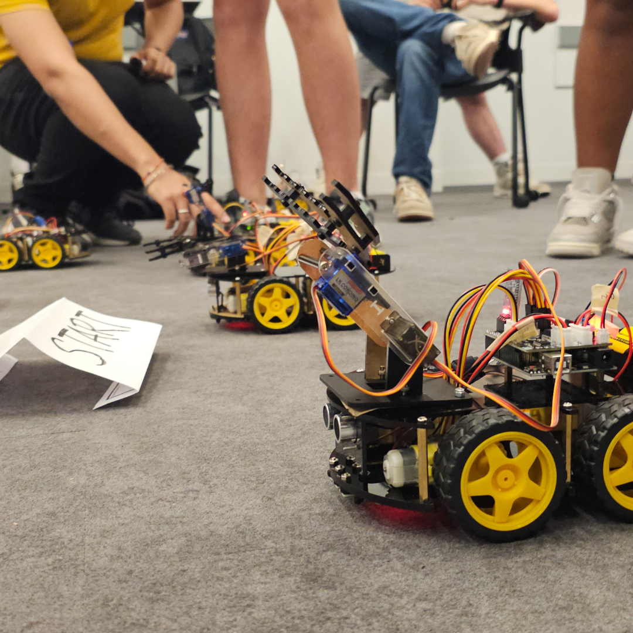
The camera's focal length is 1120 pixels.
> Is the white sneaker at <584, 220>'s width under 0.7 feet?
yes
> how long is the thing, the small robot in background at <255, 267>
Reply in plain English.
In real life, the small robot in background at <255, 267> is about 0.9 feet long.
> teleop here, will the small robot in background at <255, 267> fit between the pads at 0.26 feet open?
no
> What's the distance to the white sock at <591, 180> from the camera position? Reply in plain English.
The distance between the lens and the white sock at <591, 180> is 5.8 feet.
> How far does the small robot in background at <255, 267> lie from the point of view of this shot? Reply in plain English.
Along the camera's viewing axis, the small robot in background at <255, 267> is 4.7 feet out.
